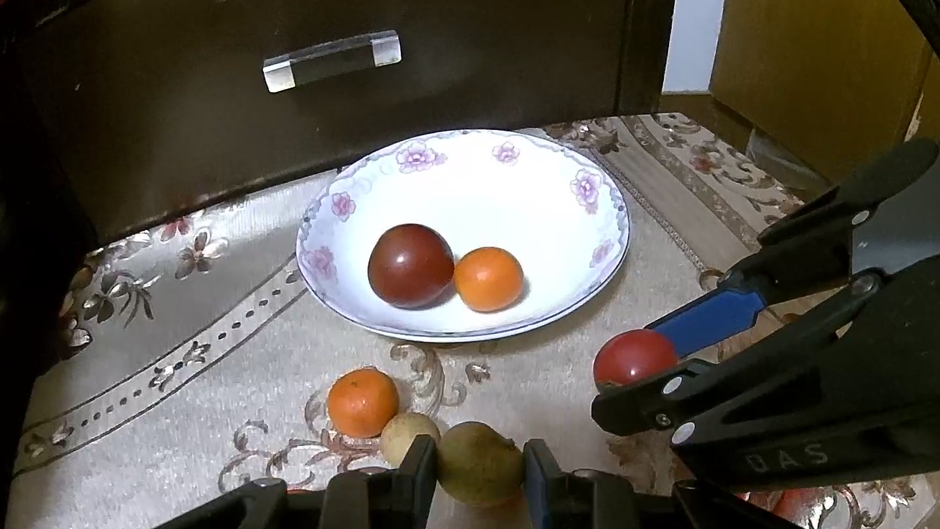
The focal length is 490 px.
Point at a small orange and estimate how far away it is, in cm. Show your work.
Location: (489, 277)
Opposite edges: (456, 291), (522, 269)
Apparent size = sqrt((522 - 456)^2 + (291 - 269)^2) = 70 px
Real size: about 3.3 cm
Distance = focal length * real size / apparent size = 490 * 3.3 / 70 = 23.1 cm
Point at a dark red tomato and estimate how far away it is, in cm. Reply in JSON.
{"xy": [410, 265], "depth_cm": 22.2}
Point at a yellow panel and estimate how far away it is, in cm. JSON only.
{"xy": [816, 14], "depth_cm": 50.2}
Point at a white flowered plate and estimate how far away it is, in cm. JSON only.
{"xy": [579, 189], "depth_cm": 28.1}
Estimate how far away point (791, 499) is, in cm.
17.1
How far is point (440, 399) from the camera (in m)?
0.22
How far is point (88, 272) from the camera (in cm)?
28.1
